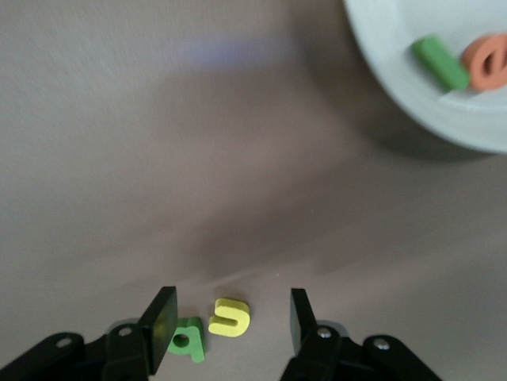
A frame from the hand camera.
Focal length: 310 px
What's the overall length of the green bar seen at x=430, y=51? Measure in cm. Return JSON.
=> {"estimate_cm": 3.2}
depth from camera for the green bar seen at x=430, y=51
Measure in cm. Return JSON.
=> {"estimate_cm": 14.0}
